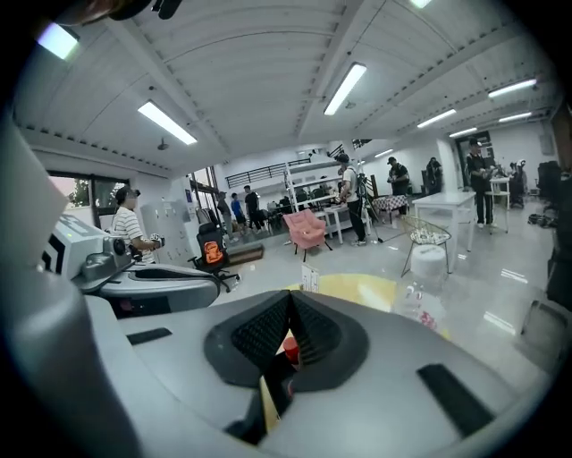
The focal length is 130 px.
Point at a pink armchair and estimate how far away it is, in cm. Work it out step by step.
Pixel: (307, 229)
Endpoints: (291, 239), (324, 228)
Size in pixels = sqrt((324 - 291)**2 + (239 - 228)**2) = 35 px
Physical size ~ 68.1 cm
Distance = focal length * physical size / size in pixels = 130 * 68.1 / 35 = 252.9 cm
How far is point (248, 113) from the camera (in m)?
2.094
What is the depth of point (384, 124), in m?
3.037
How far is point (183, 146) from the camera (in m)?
2.394
